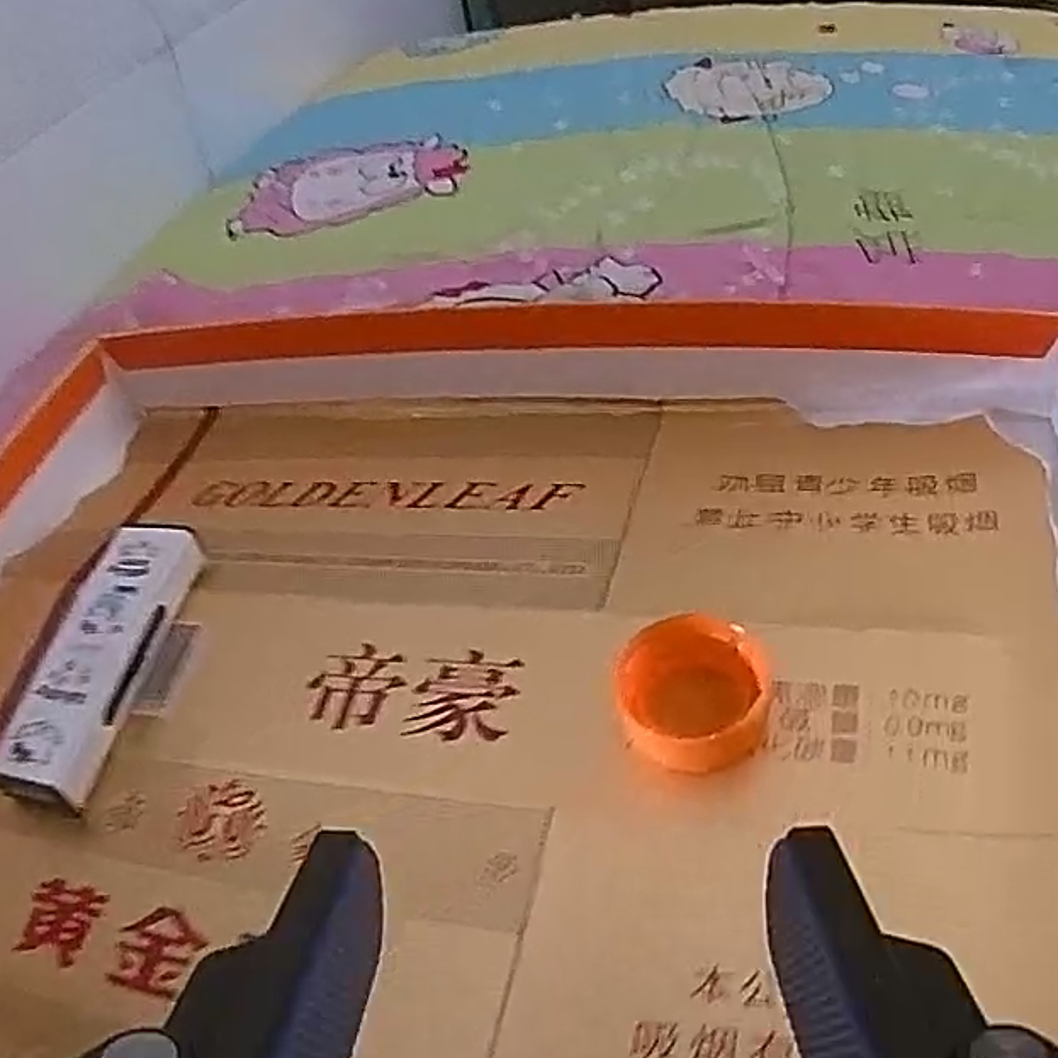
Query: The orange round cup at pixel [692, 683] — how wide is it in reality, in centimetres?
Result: 3.1 cm
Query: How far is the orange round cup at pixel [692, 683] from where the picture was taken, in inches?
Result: 8.2 in
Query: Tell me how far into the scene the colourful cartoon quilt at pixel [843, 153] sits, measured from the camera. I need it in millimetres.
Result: 407 mm
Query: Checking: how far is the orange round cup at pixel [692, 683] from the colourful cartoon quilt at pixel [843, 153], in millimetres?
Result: 298 mm
